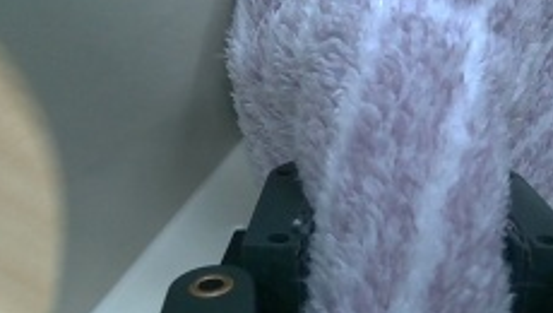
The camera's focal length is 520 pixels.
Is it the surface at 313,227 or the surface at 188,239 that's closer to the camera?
surface at 313,227

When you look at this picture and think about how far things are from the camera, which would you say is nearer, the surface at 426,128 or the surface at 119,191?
surface at 426,128

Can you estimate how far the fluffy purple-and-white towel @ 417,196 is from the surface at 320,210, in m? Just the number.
0.015

